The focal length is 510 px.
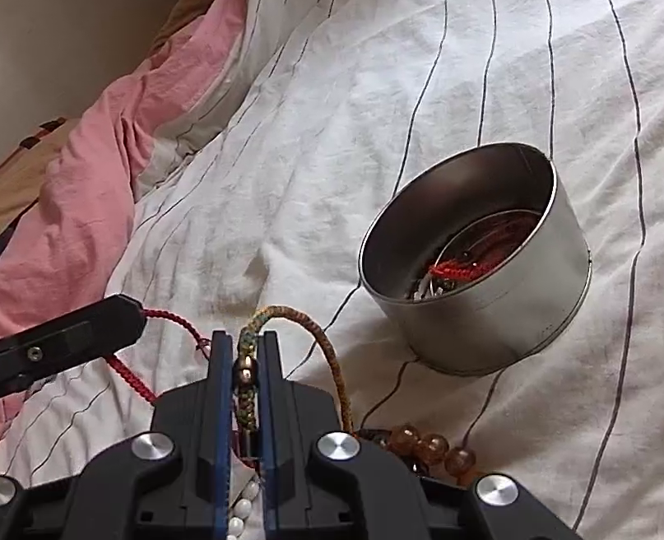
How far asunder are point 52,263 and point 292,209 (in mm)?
264

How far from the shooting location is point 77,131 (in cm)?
53.7

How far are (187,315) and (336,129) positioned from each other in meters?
0.191

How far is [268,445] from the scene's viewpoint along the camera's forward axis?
0.279 feet

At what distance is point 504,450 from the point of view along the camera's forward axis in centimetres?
17.2

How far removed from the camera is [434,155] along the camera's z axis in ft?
1.074

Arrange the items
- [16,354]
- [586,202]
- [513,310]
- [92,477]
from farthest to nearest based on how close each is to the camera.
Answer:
1. [586,202]
2. [513,310]
3. [16,354]
4. [92,477]

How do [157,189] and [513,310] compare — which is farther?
[157,189]

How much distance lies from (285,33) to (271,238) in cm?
50.5

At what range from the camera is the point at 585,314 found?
17.5 cm

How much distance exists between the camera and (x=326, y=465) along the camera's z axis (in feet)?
0.258

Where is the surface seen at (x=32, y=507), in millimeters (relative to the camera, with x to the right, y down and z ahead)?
(-47, 41, 66)

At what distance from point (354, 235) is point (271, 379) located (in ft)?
0.699

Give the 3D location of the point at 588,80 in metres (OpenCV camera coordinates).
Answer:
(0.161, -0.109, 0.264)

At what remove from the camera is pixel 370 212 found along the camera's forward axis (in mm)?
323

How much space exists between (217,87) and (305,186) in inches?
14.50

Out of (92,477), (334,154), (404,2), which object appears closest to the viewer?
(92,477)

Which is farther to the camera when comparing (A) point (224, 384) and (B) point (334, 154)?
(B) point (334, 154)

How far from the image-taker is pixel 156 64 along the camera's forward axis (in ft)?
2.292

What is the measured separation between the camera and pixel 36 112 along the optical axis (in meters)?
0.841

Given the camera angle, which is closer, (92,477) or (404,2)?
(92,477)

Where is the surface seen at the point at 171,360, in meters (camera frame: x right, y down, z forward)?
(-0.108, 0.063, 0.332)

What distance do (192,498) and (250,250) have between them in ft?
0.943
